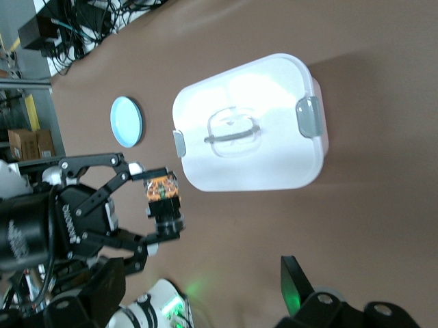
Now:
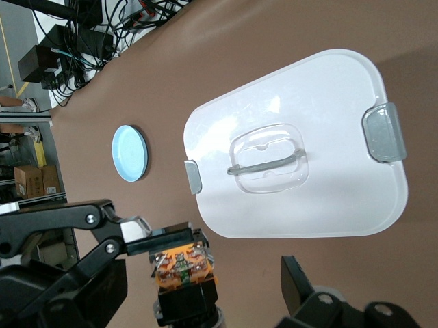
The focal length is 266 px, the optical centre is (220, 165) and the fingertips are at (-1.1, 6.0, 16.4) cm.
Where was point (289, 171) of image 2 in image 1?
[248, 142]
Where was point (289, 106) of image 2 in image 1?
[249, 93]
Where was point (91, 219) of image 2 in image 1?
[113, 161]
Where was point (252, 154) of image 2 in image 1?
[223, 128]
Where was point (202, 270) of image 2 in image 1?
[171, 191]
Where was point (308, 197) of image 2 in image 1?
[260, 161]
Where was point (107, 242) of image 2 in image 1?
[121, 173]
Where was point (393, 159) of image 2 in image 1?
[313, 135]
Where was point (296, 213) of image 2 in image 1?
[252, 172]
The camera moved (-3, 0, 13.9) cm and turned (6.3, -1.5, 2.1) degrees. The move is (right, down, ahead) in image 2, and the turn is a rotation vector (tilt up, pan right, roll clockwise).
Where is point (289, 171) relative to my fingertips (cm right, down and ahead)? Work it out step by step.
Match in image 1: (248, 142)
Lens distortion: small
Without the rotation = (248, 142) rotated by (-6.3, 1.5, -2.1) degrees = (255, 170)
Shift in x = 255 - 289 = -34 px
Pixels from centre = 255 - 220 = 35 px
Depth = (focal length · move right - pixels from centre · move ahead) / shift = (266 · (-3) - 35 · 13.9) / (-34) = (-798 - 486.5) / (-34) = -1284.5 / (-34) = 37.8 cm
Right of the camera ≈ 9.9 cm
Down from the camera ≈ 1.0 cm
From the fingertips = (right, down, depth) - fingertips = (9.9, 1.0, 37.8) - (-1.1, 6.0, 16.4) = (11.0, -5.0, 21.4) cm
Would closing now pinch that exact spot? no
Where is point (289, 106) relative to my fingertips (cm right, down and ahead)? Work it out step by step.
Match in image 1: (249, 93)
Lens distortion: small
Without the rotation = (249, 93) rotated by (-6.3, 1.5, -2.1) degrees = (253, 122)
Shift in x = 253 - 289 = -36 px
Pixels from centre = 253 - 220 = 33 px
Depth = (focal length · move right - pixels from centre · move ahead) / shift = (266 · (-3) - 33 · 13.9) / (-36) = (-798 - 458.7) / (-36) = -1256.7 / (-36) = 34.9 cm
Right of the camera = (x - centre x) · depth / focal length = (289 - 220) · 34.9 / 266 = 9.1 cm
Down from the camera = (y - centre y) · depth / focal length = (106 - 165) · 34.9 / 266 = -7.7 cm
From the fingertips = (right, down, depth) - fingertips = (9.1, -7.7, 34.9) - (-1.1, 6.0, 16.4) = (10.2, -13.7, 18.5) cm
Would closing now pinch that exact spot? no
